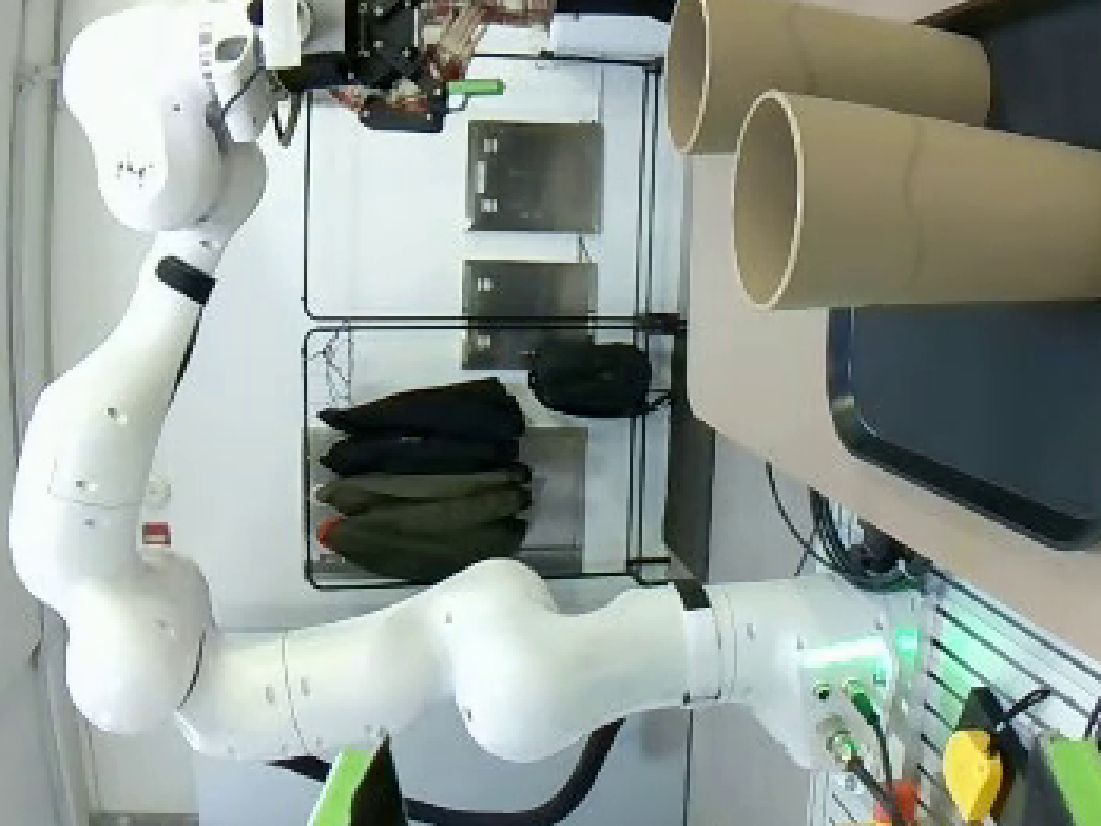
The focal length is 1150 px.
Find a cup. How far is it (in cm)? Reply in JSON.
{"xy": [858, 207], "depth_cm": 40.7}
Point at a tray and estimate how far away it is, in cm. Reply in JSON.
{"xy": [1007, 406], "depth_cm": 56.4}
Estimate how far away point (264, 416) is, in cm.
417.2
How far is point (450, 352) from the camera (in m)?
4.242
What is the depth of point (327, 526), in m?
3.900
